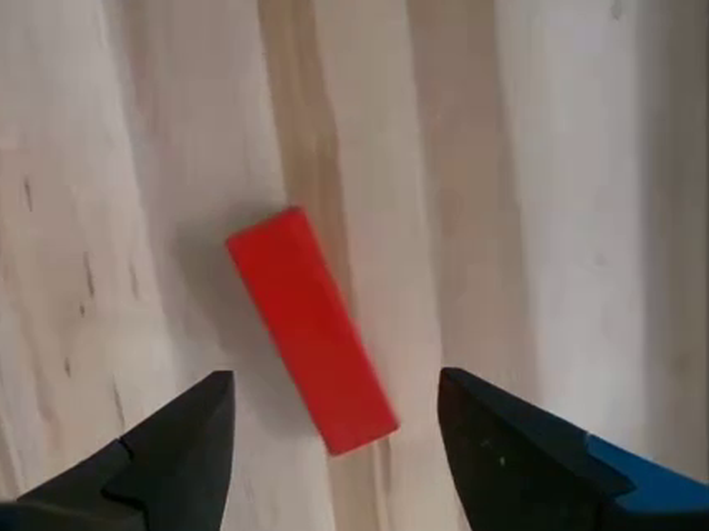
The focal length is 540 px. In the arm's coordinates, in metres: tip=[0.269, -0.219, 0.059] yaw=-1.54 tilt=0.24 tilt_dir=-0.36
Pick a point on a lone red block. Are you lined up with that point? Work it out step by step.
Lone red block: pixel (312, 331)
Spot straight below the gripper: (310, 335)
Offset right in the picture: about 0.000 m
Offset up in the picture: about 0.001 m
Picture right, in the arm's axes = (cos(yaw), sin(yaw)) = (cos(-1.54), sin(-1.54)) = (0.031, -1.000)
Picture up, in the arm's axes = (-sin(yaw), cos(yaw)) = (1.000, 0.031)
Move = offset right * picture right + offset up * picture up = 0.000 * (0.031, -1.000) + 0.001 * (1.000, 0.031) = (0.001, 0.000) m
New position = tip + move = (0.269, -0.219) + (0.001, 0.000) = (0.270, -0.219) m
Distance to move = sqrt(0.001^2 + 0.000^2) = 0.001 m
Lined up (within 0.02 m)? 0.001 < 0.02, so yes
